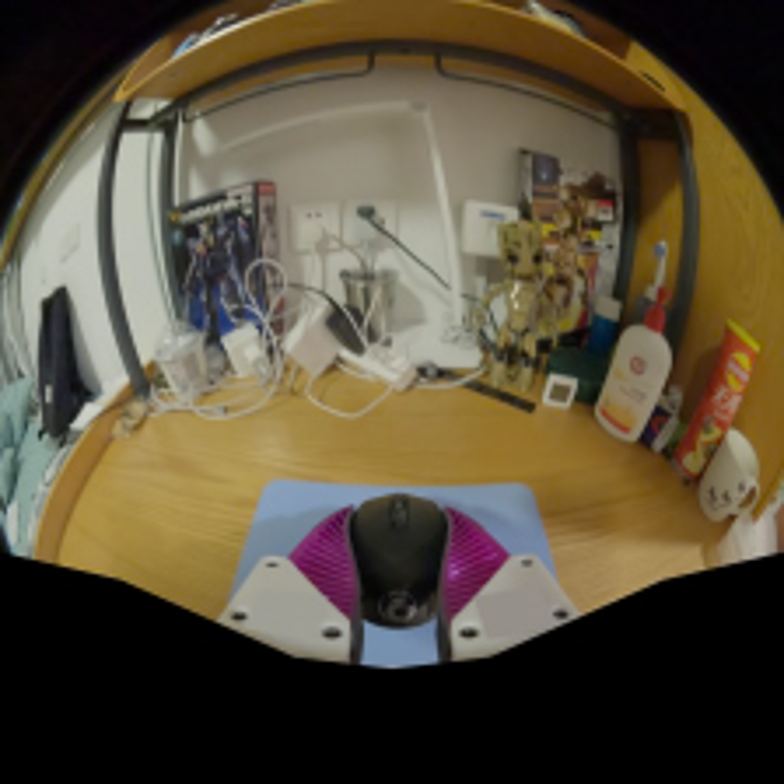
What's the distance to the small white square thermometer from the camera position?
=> 37.0 cm.
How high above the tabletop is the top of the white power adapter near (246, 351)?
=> 6.2 cm.
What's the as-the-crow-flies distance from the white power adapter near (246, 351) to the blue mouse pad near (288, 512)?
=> 28.0 cm.
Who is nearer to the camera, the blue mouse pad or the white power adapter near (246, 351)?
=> The blue mouse pad.
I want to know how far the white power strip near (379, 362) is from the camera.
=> 41.1 cm.
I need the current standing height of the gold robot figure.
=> 21.7 cm.
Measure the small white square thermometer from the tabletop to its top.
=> 3.9 cm.
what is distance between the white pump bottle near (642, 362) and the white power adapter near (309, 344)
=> 43.2 cm.
